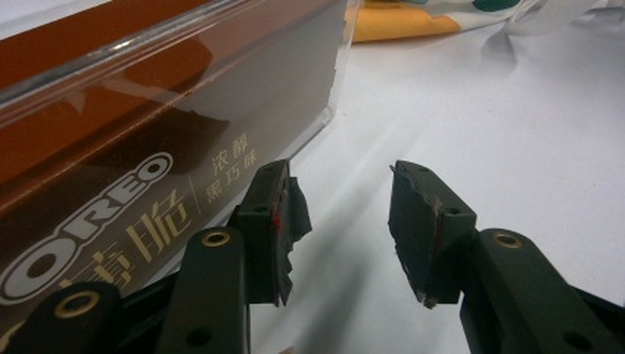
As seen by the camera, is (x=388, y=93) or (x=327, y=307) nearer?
(x=327, y=307)

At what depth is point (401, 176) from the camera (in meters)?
0.089

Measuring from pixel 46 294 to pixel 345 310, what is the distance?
0.080m

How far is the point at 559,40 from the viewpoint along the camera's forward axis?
24.0cm

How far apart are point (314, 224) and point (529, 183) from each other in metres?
0.107

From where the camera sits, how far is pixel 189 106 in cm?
7.6

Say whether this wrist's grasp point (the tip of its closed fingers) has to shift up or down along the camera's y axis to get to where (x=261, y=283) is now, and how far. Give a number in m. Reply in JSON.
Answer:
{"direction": "down", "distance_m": 0.018}

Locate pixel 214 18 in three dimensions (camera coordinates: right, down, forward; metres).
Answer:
(-0.023, -0.037, 0.075)

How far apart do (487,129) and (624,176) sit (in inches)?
2.72

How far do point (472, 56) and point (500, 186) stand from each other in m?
0.111

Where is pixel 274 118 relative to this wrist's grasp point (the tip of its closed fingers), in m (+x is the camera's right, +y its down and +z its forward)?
(-0.024, -0.027, 0.001)

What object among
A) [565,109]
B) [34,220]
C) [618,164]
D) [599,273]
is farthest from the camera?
[565,109]

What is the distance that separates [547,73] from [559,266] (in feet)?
0.483

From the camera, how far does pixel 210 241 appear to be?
0.069m

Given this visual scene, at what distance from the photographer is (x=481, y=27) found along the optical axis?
0.241m

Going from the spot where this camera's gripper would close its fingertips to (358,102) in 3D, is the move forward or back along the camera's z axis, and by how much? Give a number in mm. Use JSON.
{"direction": "forward", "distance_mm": 59}

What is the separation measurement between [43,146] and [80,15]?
5.0cm

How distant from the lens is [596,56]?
232mm

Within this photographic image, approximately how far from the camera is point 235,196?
0.101 metres

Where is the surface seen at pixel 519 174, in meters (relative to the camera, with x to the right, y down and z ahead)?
(0.100, -0.001, 0.153)

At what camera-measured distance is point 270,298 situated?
0.073 metres

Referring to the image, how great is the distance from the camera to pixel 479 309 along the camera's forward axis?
0.066 m

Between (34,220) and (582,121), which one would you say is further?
(582,121)

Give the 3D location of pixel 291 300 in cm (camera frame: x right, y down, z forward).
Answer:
(-0.7, 4.1, 10.6)

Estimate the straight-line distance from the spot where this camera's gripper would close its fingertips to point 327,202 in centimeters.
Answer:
2.0

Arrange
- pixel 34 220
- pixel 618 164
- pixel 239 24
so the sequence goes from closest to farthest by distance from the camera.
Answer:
pixel 34 220
pixel 239 24
pixel 618 164

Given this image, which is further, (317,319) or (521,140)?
(521,140)
